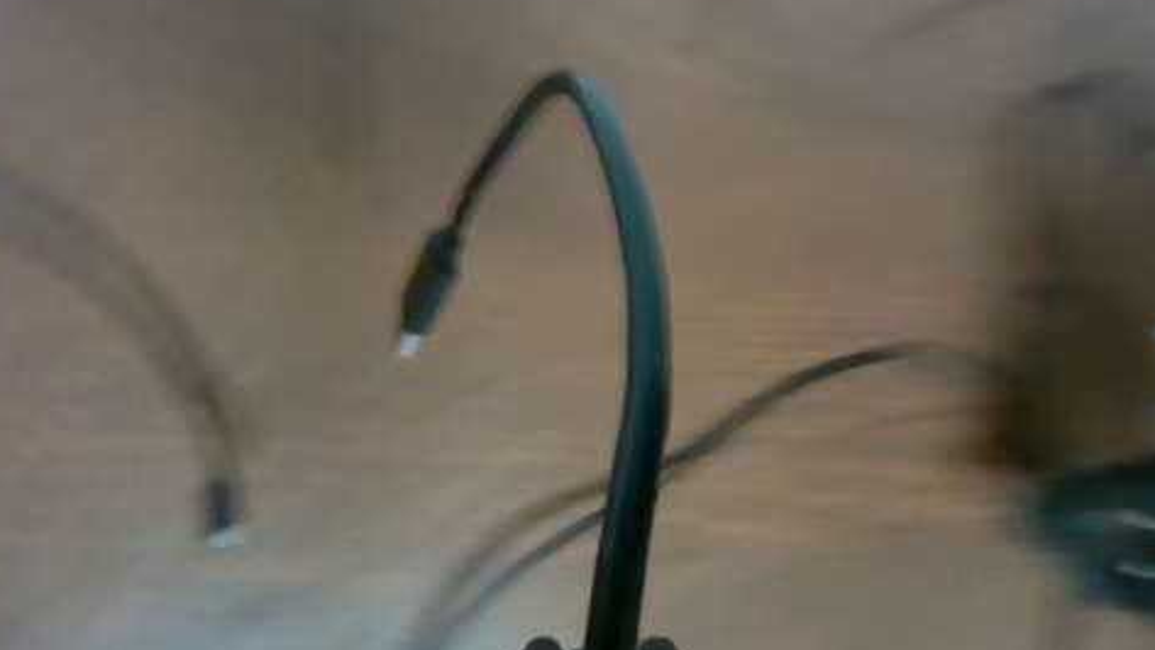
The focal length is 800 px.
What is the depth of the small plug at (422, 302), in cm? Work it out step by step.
Real size ≈ 5.5 cm
Endpoints: (400, 352), (455, 229)
Size in the image = √((455 − 400)² + (352 − 229)²) = 135 px
Distance = focal length × real size ÷ size in the image = 800 × 5.5 ÷ 135 = 32.6 cm
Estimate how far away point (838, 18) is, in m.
0.403
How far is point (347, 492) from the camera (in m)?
0.305
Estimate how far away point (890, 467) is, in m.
0.394
